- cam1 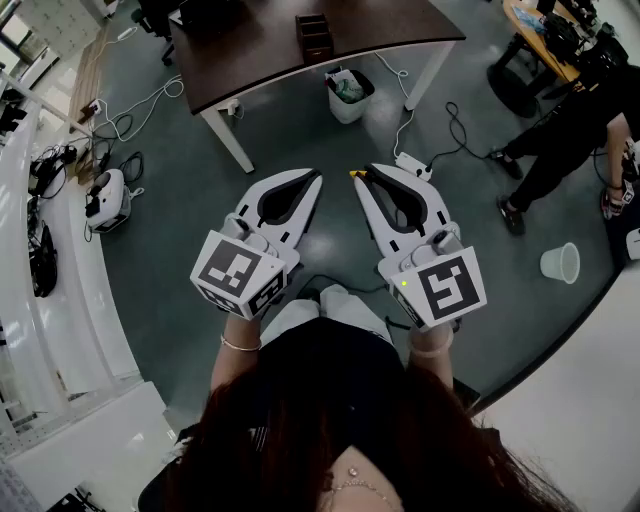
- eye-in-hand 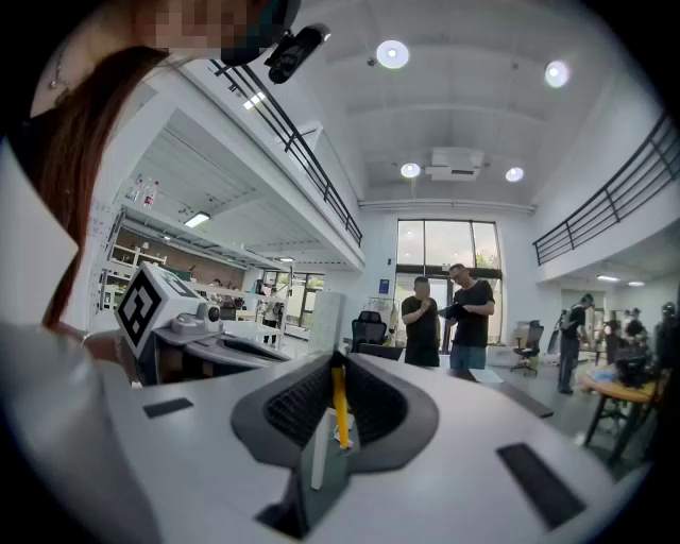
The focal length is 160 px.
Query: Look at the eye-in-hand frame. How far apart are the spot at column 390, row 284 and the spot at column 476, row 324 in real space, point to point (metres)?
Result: about 3.27 metres
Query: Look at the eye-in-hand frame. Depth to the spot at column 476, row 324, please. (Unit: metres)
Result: about 1.22 metres
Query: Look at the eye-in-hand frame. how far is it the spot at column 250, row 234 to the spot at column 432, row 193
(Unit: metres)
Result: about 5.32 metres
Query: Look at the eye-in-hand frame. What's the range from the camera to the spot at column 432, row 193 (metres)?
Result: about 4.35 metres
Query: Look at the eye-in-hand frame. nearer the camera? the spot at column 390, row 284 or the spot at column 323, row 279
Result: the spot at column 390, row 284
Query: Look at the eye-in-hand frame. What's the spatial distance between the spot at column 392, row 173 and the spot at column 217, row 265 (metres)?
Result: about 7.03 metres
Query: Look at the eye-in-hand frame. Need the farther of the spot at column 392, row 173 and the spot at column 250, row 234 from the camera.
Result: the spot at column 392, row 173
